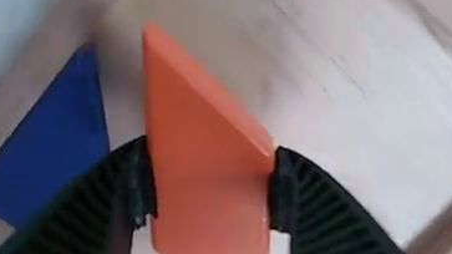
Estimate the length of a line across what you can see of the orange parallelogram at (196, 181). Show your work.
Actual size: about 2.5 cm
Edges: (154, 184), (271, 178)
Size in pixels = sqrt((271 - 154)^2 + (184 - 178)^2) = 117 px
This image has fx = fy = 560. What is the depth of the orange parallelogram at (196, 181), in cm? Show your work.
Depth = focal length * actual size / size in pixels = 560 * 2.5 / 117 = 12.0 cm
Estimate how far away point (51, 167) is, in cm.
13.9
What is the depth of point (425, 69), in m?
0.134
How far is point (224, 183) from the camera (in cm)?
11.8
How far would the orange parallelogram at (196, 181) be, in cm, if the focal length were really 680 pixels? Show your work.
Depth = focal length * actual size / size in pixels = 680 * 2.5 / 117 = 14.5 cm
